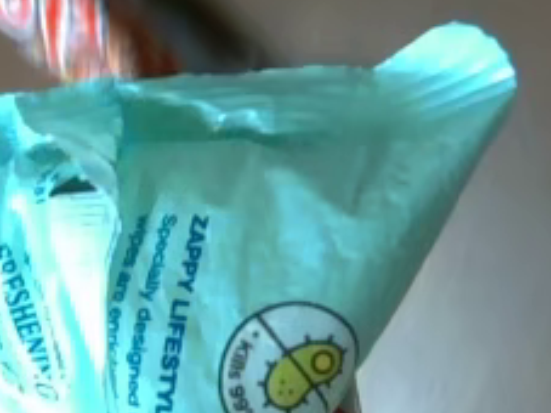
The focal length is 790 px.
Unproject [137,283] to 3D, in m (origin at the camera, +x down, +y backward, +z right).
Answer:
(0.007, -0.074, -0.013)

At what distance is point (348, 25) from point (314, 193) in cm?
15.6

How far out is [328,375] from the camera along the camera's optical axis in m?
0.073

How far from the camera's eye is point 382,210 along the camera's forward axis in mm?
73

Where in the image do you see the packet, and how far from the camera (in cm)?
[212, 283], 7.2 cm

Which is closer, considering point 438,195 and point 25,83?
point 438,195

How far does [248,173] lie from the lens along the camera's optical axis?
0.242ft

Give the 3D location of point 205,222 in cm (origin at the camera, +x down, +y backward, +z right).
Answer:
(0.1, -7.3, -0.7)

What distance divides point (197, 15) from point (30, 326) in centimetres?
16.7

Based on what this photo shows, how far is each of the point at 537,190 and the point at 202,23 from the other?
10.7cm

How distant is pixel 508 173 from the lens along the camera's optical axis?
20.8 centimetres

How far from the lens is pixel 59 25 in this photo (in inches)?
9.26

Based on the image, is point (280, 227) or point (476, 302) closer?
point (280, 227)

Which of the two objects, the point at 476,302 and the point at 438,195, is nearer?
the point at 438,195

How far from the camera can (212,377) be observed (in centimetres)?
7.2

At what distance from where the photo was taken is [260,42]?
9.17 inches

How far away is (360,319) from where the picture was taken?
0.073 meters
